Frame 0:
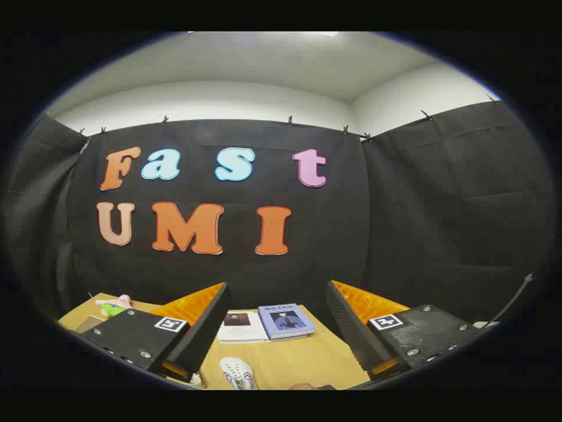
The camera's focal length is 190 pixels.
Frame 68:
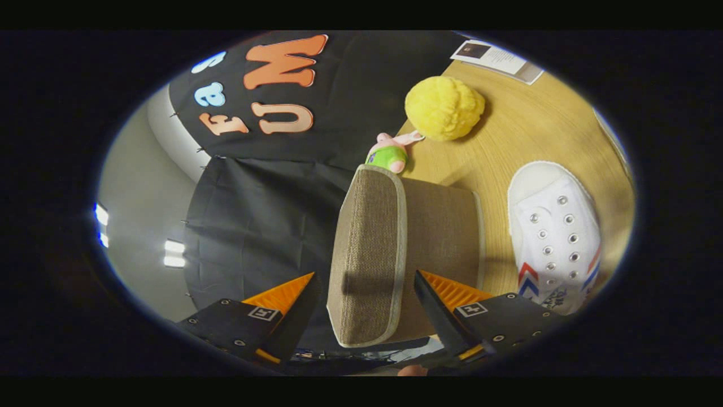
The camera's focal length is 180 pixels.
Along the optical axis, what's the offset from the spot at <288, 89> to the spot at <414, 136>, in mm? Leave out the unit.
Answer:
-83
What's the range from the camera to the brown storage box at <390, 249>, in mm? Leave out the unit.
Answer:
149
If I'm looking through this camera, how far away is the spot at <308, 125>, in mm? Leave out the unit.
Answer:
775
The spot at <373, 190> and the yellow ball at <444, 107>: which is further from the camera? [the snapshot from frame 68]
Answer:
yellow ball at <444, 107>
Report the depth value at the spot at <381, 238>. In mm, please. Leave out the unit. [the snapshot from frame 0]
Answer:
1037
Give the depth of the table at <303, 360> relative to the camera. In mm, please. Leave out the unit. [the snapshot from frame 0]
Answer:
432
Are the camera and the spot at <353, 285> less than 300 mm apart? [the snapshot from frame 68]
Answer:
yes
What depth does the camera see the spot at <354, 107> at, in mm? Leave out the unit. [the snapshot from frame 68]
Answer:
689
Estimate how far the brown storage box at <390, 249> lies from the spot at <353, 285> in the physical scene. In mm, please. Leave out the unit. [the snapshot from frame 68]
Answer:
46
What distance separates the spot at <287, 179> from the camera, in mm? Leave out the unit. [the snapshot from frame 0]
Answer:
1011
